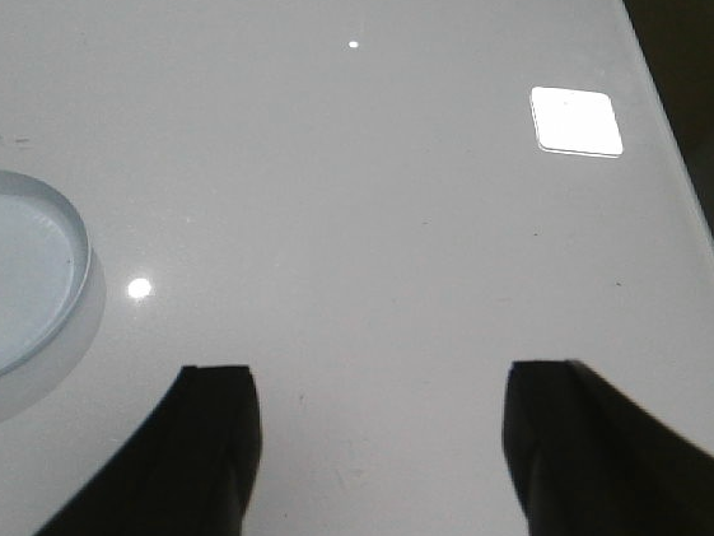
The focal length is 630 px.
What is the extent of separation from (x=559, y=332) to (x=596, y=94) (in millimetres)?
296

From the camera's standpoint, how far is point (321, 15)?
67.2 cm

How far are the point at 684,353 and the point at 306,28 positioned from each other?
474mm

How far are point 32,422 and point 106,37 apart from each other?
0.38 metres

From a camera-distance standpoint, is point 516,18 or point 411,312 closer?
point 411,312

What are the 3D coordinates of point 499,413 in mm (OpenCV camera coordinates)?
(102, 103, 452)

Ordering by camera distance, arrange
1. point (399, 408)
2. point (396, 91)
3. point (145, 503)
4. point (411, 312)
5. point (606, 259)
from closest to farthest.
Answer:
point (145, 503) < point (399, 408) < point (411, 312) < point (606, 259) < point (396, 91)

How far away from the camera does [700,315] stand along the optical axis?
0.52 metres

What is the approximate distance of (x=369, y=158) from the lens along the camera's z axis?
56.8 centimetres

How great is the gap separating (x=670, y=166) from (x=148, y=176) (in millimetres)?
486

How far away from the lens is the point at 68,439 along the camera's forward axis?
1.350ft

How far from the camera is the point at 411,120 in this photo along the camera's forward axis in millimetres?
601

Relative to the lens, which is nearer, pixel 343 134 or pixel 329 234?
pixel 329 234

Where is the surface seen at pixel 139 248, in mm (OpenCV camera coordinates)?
(-169, -15, 492)

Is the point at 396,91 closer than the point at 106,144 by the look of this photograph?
No

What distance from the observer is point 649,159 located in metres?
0.61

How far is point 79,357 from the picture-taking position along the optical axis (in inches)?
17.36

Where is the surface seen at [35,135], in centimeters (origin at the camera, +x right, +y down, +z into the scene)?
(-27.5, -11.3, 54.0)

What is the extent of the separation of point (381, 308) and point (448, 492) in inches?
5.49

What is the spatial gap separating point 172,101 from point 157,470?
1.787 ft

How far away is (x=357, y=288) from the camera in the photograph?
49.4 centimetres

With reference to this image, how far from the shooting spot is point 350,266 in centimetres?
50.4

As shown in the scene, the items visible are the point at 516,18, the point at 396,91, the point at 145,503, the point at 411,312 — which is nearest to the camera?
the point at 145,503
